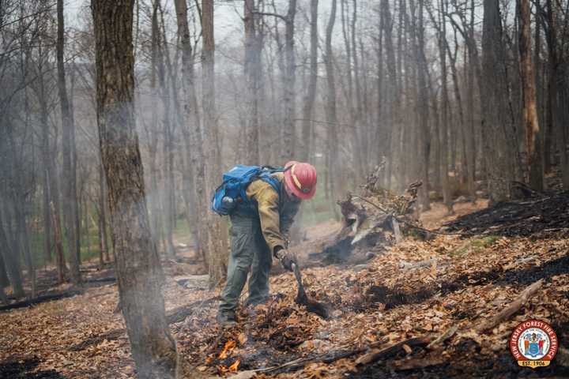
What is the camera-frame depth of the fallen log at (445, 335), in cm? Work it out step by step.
Edges: (429, 348), (459, 326)
Actual size parallel to the image plane ≈ 30.1 cm
Apparent size = √((459 - 429)² + (348 - 326)²) = 37 px
Focal length ≈ 470 px
Depth = focal length · actual size / apparent size = 470 · 30.1 / 37 = 382.4 cm
